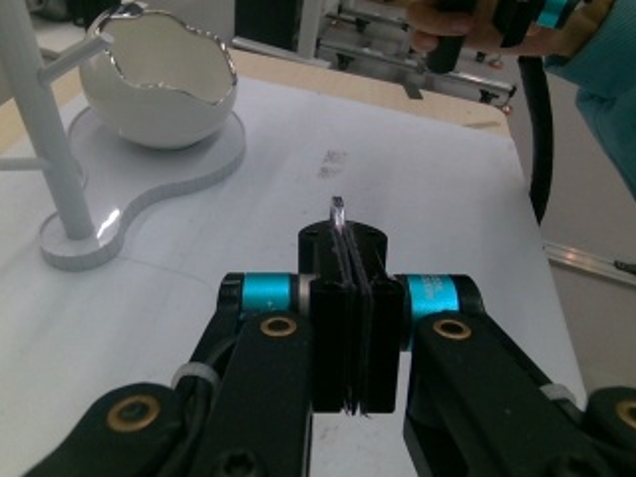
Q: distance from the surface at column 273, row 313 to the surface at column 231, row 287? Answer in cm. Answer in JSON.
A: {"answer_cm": 1.5}
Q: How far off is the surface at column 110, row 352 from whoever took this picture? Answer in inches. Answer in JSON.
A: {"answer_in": 10.5}
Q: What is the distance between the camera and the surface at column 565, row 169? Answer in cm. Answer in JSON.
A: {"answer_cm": 190.8}
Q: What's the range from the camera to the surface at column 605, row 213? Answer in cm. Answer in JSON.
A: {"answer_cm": 174.0}
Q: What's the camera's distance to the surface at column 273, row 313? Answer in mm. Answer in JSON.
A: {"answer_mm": 78}
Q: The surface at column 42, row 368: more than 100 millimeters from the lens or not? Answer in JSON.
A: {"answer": true}
